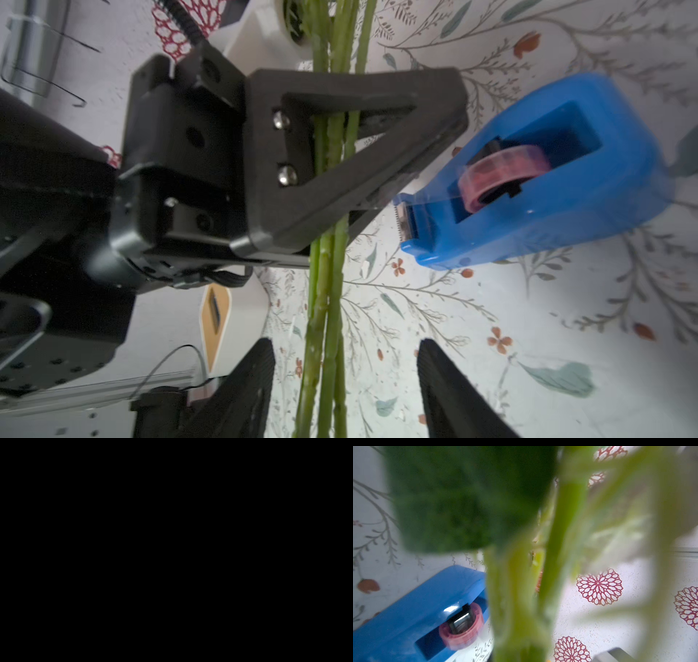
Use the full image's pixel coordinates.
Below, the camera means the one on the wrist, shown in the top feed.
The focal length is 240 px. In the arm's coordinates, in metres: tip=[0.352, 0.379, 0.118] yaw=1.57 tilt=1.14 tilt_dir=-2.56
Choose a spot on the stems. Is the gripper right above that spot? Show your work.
Stems: at (324, 303)
Going straight down, the gripper lands at: (347, 354)
Error right in the picture ≈ 0.000 m
Error up in the picture ≈ 0.017 m
Picture right, in the arm's axes = (cos(yaw), sin(yaw)) = (cos(1.57), sin(1.57)) = (0.001, 1.000)
Picture up, in the arm's axes = (-sin(yaw), cos(yaw)) = (-1.000, 0.001)
Move = error right × picture right + error up × picture up = 0.000 × (0.001, 1.000) + 0.017 × (-1.000, 0.001) = (-0.017, 0.000) m
Goal = tip + move = (0.352, 0.379) + (-0.017, 0.000) = (0.335, 0.379) m
Length of the move = √((-0.017)² + 0.000²) = 0.017 m
Lined up (within 0.02 m)? 0.017 < 0.02, so yes
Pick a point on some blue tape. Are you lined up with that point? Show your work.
Blue tape: at (566, 212)
Going straight down, the gripper lands at: (347, 354)
Error right in the picture ≈ 0.069 m
Error up in the picture ≈ 0.048 m
Picture right, in the arm's axes = (cos(yaw), sin(yaw)) = (cos(1.57), sin(1.57)) = (0.001, 1.000)
Picture up, in the arm's axes = (-sin(yaw), cos(yaw)) = (-1.000, 0.001)
Move = error right × picture right + error up × picture up = 0.069 × (0.001, 1.000) + 0.048 × (-1.000, 0.001) = (-0.048, 0.069) m
Goal = tip + move = (0.352, 0.379) + (-0.048, 0.069) = (0.304, 0.448) m
Length of the move = √((-0.048)² + 0.069²) = 0.084 m
Lined up (within 0.02 m)? 0.084 ≥ 0.02, so no
